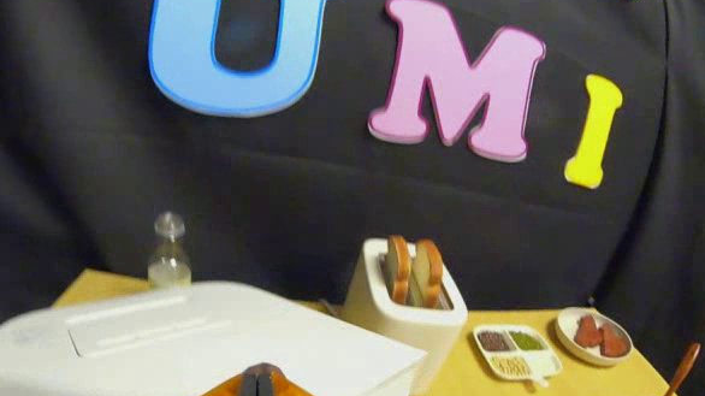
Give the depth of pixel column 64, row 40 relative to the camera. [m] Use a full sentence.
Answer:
Pixel column 64, row 40 has a depth from the camera of 0.453m.
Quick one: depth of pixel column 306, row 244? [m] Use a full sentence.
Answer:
The camera depth at pixel column 306, row 244 is 0.685m.
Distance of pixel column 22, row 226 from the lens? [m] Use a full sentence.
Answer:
The depth of pixel column 22, row 226 is 0.506m.
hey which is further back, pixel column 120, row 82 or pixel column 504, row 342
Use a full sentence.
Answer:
As for pixel column 120, row 82 and pixel column 504, row 342, the farther away is pixel column 504, row 342.
